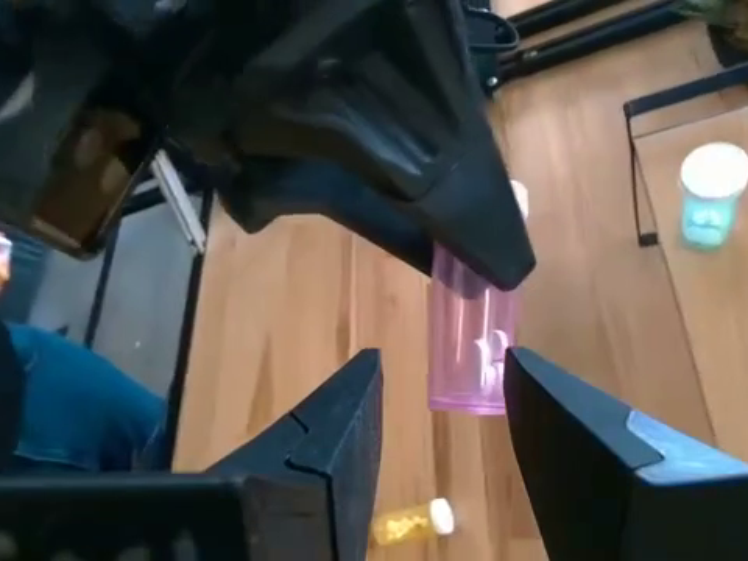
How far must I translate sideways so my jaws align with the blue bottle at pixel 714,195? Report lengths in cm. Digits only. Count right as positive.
12.5
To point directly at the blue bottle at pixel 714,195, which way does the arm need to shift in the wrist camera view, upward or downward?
up
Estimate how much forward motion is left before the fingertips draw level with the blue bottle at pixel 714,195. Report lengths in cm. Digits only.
12.2
